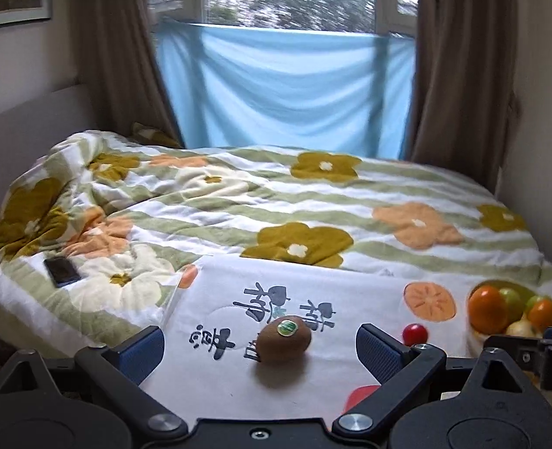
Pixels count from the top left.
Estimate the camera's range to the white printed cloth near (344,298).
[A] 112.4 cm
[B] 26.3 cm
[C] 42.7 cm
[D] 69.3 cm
C
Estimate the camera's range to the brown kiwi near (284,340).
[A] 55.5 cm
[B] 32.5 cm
B
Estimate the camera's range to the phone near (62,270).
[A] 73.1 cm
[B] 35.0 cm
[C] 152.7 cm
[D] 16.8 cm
A
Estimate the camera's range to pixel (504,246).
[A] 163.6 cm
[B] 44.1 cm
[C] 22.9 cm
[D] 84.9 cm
D
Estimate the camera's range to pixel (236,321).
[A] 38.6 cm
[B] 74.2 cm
A
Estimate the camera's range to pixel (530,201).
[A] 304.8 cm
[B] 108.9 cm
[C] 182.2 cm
B
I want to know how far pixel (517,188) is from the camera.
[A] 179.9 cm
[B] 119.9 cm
B
